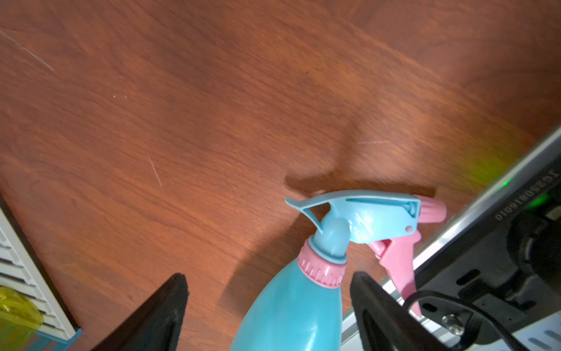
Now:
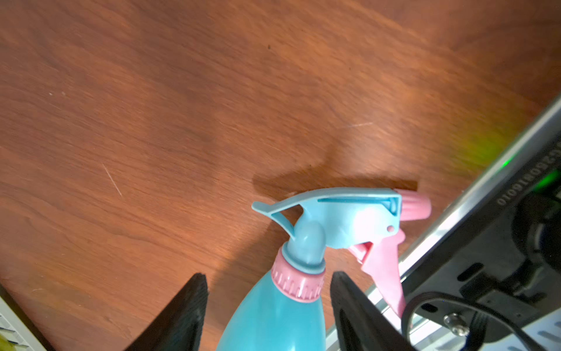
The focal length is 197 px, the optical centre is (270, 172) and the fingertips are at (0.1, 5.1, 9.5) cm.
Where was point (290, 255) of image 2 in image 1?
[316, 246]
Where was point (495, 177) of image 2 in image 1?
[494, 195]
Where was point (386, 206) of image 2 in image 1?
[406, 209]
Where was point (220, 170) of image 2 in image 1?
[252, 171]
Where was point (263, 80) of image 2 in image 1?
[299, 99]
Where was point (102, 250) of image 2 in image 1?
[136, 233]
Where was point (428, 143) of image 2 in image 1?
[437, 162]
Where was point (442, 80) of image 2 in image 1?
[452, 110]
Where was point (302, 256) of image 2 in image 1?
[328, 248]
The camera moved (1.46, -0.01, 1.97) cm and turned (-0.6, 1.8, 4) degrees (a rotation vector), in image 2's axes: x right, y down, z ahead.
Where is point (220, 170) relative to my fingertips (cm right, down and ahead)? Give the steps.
Match in image 1: (252, 171)
Lens distortion: small
Corrected for the turn = (252, 171) rotated by (0.6, -1.8, -4) degrees = (246, 170)
Disparity in x = 246 − 220 = 26 px
Pixels from centre = 246 − 270 = -24 px
Depth = (focal length × move right − pixels from centre × move ahead) / disparity = (197 × 1.46 − (-24) × 1.97) / 26 = (287.62 − (-47.28)) / 26 = 334.9 / 26 = 12.9 cm
Right of the camera = (x − centre x) × depth / focal length = (220 − 270) × 12.9 / 197 = -3.3 cm
Down from the camera = (y − centre y) × depth / focal length = (170 − 172) × 12.9 / 197 = -0.1 cm
Offset = (right, down, depth) − fingertips = (-3.3, -0.1, 12.9) − (0.1, 5.1, 9.5) = (-3.4, -5.2, 3.4) cm
Between the fingers? no
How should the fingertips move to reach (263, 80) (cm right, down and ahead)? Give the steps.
Match in image 1: (299, 99)
Lens distortion: small
Corrected for the turn = (299, 99) rotated by (0.6, -1.8, -4) degrees = (288, 95)
Disparity in x = 288 − 263 = 25 px
Pixels from centre = 288 − 270 = 18 px
Depth = (focal length × move right − pixels from centre × move ahead) / disparity = (197 × 1.46 − 18 × 1.97) / 25 = (287.62 − 35.46) / 25 = 252.16 / 25 = 10.1 cm
Right of the camera ≈ -0.4 cm
Down from the camera ≈ -4.4 cm
Offset = (right, down, depth) − fingertips = (-0.4, -4.4, 10.1) − (0.1, 5.1, 9.5) = (-0.5, -9.5, 0.6) cm
Between the fingers? no
